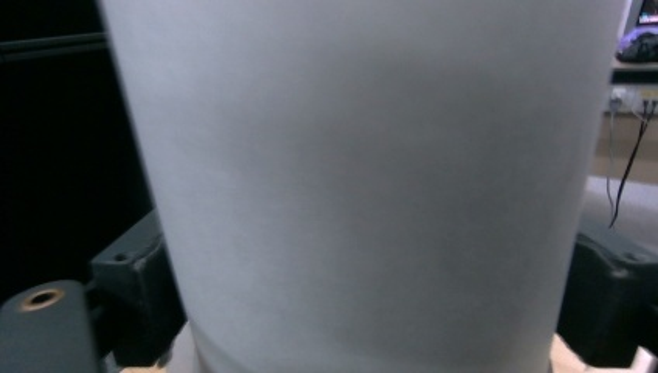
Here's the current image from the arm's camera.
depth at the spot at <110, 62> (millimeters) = 847
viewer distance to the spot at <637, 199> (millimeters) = 1274
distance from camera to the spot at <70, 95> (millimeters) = 805
